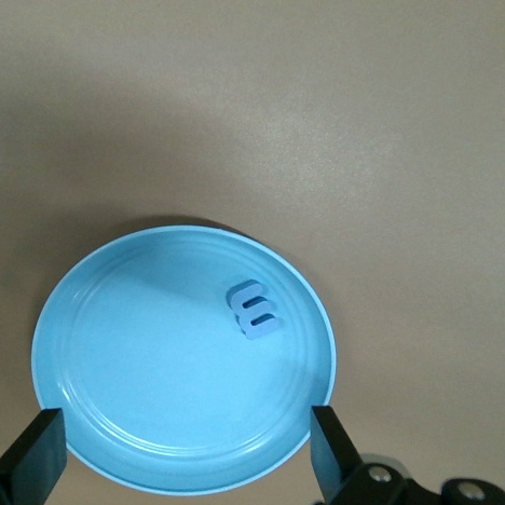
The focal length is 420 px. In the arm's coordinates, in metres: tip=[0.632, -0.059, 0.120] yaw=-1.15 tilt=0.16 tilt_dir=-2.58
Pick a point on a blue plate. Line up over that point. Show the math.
Blue plate: pixel (138, 367)
Going straight down, the gripper lands at: (193, 301)
Error right in the picture ≈ -0.039 m
Error up in the picture ≈ -0.048 m
Picture right, in the arm's axes = (cos(yaw), sin(yaw)) = (cos(-1.15), sin(-1.15)) = (0.408, -0.913)
Picture up, in the arm's axes = (-sin(yaw), cos(yaw)) = (0.913, 0.408)
Move = error right * picture right + error up * picture up = -0.039 * (0.408, -0.913) + (-0.048) * (0.913, 0.408) = (-0.060, 0.016) m
Goal = tip + move = (0.632, -0.059) + (-0.060, 0.016) = (0.572, -0.043) m
Length of the move = sqrt((-0.060)^2 + 0.016^2) = 0.062 m
Already lined up (within 0.02 m)? 0.062 >= 0.02, so no
